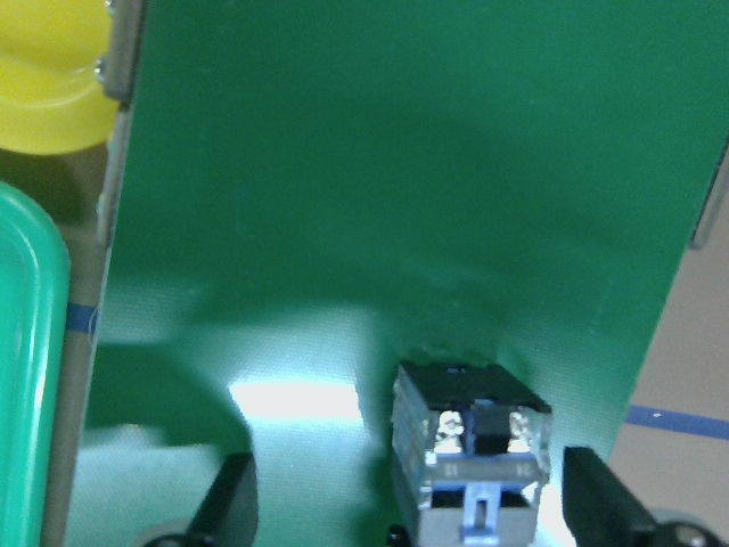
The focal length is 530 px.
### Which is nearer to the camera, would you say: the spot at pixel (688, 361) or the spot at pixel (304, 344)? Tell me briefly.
The spot at pixel (304, 344), it seems.

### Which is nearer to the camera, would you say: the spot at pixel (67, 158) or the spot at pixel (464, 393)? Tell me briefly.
The spot at pixel (464, 393), it seems.

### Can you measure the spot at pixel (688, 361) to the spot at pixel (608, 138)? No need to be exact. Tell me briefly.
Straight line: 163 millimetres.

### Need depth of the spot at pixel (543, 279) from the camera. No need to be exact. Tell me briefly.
I'd estimate 143 millimetres.

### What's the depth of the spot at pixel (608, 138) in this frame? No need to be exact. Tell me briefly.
It's about 137 millimetres away.

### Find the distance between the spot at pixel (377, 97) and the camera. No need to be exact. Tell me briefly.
I'd say 124 millimetres.

